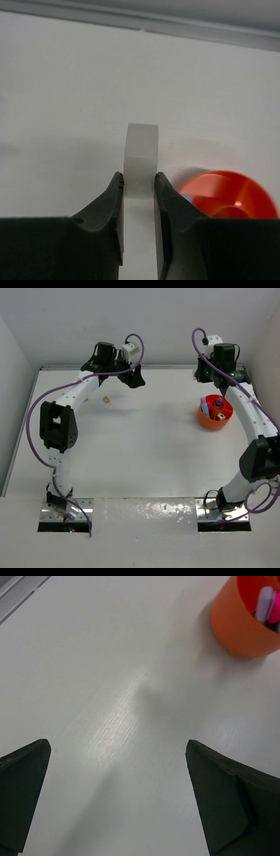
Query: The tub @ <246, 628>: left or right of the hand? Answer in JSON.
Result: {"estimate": "right"}
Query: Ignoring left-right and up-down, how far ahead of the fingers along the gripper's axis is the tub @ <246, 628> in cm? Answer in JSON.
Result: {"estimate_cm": 23.8}
